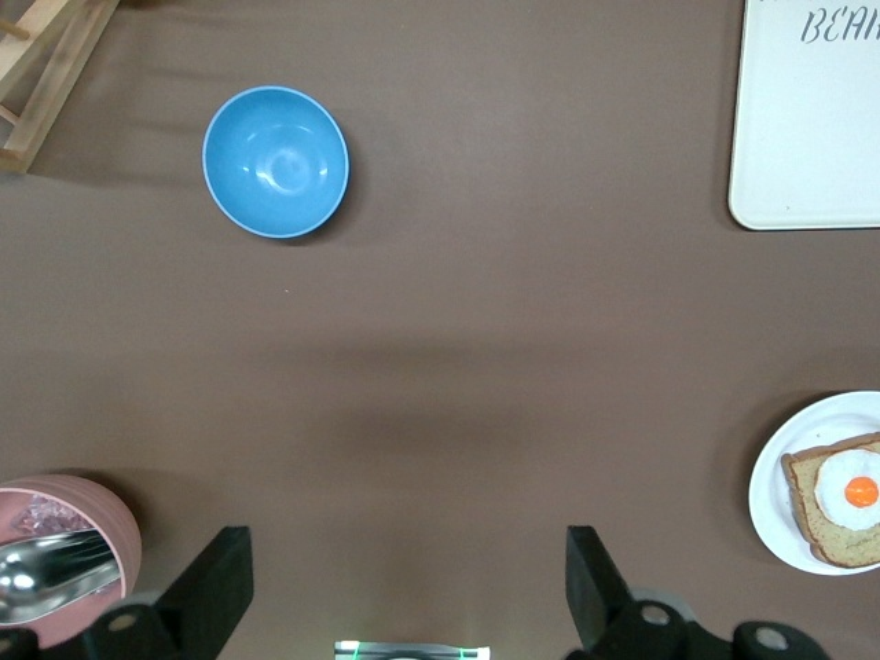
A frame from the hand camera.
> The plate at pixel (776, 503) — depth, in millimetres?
Around 604 millimetres.
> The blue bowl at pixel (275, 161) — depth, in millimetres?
Around 531 millimetres.
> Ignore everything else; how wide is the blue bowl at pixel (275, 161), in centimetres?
Around 13.8 centimetres.
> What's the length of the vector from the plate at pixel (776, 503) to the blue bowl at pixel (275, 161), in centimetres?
Around 66.4 centimetres.
